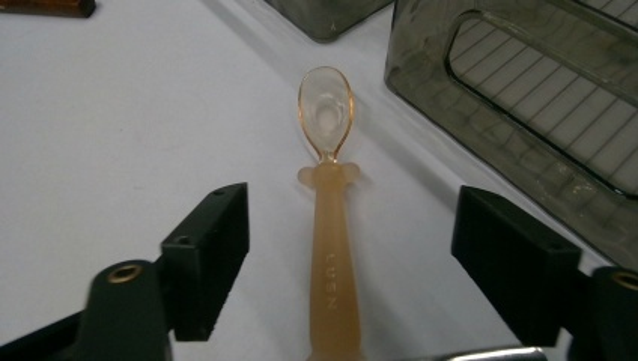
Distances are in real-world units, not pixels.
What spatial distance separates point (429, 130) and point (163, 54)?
0.522 feet

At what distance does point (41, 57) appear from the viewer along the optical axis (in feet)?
0.65

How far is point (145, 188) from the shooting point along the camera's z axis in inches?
6.03

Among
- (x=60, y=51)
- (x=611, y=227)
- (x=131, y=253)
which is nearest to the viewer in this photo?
(x=611, y=227)

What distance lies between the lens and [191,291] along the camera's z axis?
0.07 meters

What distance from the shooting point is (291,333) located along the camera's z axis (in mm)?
122

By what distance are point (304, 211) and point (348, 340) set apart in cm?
6.0

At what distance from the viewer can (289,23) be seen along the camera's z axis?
0.20 m

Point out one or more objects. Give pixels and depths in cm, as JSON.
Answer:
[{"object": "orange spoon", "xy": [328, 226], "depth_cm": 11.3}]

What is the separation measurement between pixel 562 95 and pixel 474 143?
56 mm

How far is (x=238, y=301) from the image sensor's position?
12.8 centimetres

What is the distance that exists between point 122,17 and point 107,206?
13.8 cm

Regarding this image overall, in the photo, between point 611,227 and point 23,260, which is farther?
point 23,260

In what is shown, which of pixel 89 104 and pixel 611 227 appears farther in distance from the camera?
pixel 89 104

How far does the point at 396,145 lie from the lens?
157mm

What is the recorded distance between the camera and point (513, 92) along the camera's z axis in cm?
16.3

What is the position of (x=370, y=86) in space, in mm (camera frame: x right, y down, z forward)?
(28, -51, 174)

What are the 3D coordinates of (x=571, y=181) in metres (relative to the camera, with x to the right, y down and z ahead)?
(0.094, 0.000, 0.120)
